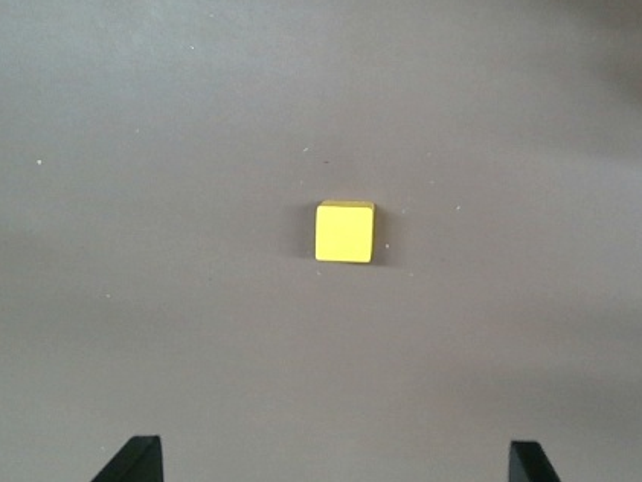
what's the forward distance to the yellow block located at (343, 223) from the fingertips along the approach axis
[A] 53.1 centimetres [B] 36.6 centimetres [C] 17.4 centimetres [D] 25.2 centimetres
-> [B] 36.6 centimetres
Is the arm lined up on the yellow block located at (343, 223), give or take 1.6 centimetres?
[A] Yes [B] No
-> [B] No
